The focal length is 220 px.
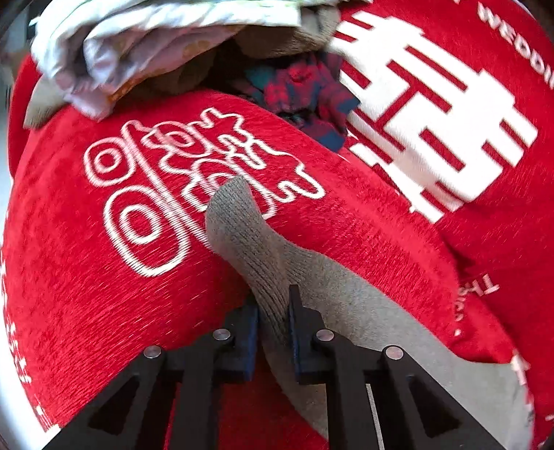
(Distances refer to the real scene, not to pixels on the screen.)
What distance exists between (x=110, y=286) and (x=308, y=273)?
0.122 metres

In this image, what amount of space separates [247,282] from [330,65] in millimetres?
347

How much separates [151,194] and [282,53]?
245mm

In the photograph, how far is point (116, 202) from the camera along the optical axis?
134 mm

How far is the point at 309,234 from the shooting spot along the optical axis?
168 millimetres

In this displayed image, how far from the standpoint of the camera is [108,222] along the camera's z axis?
12.4 cm

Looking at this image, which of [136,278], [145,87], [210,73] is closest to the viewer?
[136,278]

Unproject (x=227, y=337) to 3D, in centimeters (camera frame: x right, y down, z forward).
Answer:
(-1.8, 4.1, 7.3)

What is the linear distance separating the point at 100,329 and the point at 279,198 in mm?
159

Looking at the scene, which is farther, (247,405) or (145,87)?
(145,87)

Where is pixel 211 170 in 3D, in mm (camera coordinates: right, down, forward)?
(-54, -46, 179)

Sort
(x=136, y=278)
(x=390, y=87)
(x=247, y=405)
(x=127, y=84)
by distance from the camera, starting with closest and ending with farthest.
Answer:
1. (x=247, y=405)
2. (x=136, y=278)
3. (x=127, y=84)
4. (x=390, y=87)

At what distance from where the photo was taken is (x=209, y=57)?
9.77 inches

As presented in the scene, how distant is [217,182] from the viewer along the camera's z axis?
0.172 metres

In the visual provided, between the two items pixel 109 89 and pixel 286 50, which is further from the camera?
pixel 286 50

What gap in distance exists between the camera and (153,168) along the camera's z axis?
0.162 meters

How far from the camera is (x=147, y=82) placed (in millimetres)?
211

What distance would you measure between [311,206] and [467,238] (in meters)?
0.254

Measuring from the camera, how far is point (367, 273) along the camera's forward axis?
165 millimetres

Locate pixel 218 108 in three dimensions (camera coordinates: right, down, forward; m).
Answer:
(-0.069, -0.140, 0.236)

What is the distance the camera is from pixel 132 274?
0.365ft

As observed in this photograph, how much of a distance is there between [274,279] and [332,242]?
79 mm

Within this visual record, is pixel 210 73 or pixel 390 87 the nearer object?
pixel 390 87
